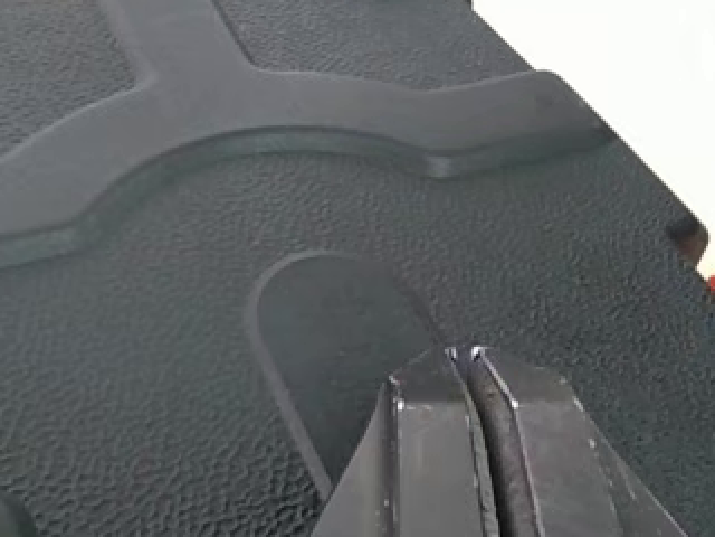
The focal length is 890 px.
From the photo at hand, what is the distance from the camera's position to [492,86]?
6.73 inches

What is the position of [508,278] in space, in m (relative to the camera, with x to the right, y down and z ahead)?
(0.024, 0.002, 0.137)

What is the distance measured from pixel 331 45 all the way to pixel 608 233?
65 millimetres

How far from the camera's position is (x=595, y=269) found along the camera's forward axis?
0.14 meters

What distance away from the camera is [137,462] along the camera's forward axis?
10.2 cm

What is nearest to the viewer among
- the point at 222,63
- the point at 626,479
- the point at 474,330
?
the point at 626,479

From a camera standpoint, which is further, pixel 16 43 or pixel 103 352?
pixel 16 43

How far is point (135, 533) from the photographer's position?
9.7 centimetres

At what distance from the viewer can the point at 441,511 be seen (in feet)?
0.21

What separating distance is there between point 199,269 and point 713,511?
0.254 ft

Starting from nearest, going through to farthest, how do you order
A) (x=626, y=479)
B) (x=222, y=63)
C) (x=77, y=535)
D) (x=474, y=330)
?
(x=626, y=479), (x=77, y=535), (x=474, y=330), (x=222, y=63)

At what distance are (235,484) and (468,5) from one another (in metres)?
0.14

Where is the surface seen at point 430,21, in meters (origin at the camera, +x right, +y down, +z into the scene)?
(0.016, -0.052, 0.192)

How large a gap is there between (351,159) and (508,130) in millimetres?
30

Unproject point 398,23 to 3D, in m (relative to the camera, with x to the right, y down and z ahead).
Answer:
(0.009, -0.051, 0.188)

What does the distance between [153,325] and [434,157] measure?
0.06 m

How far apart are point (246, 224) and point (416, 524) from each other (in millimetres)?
76

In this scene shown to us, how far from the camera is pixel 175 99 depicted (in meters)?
0.15

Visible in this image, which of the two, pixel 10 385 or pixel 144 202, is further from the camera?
pixel 144 202

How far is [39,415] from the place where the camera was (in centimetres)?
10.4

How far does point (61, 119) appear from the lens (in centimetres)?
14.0

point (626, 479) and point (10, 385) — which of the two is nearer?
point (626, 479)

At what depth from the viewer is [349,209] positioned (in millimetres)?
140
